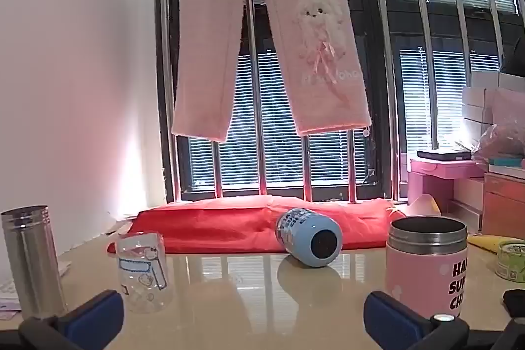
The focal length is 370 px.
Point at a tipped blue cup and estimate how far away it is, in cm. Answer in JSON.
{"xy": [307, 238], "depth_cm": 55.0}
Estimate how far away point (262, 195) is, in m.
1.059
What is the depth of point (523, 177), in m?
0.501
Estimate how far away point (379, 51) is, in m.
0.969
